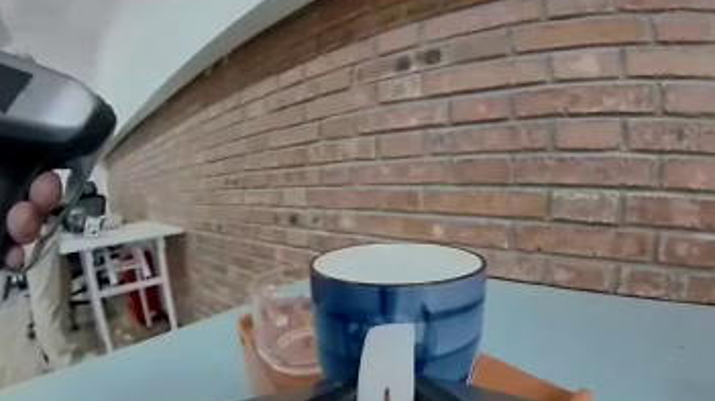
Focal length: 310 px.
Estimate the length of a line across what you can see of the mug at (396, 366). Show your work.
True size ~ 6.1 cm
Opposite edges: (322, 366), (471, 366)
Apparent size = 471 - 322 = 149 px
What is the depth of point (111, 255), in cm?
128.6
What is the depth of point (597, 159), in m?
0.43
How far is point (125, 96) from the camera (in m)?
1.55
